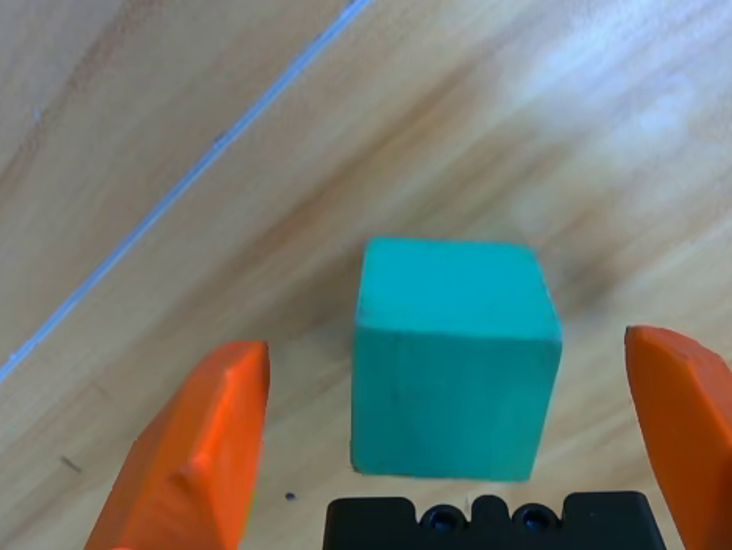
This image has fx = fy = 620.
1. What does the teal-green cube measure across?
4.0 cm
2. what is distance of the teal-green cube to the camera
11.8 cm
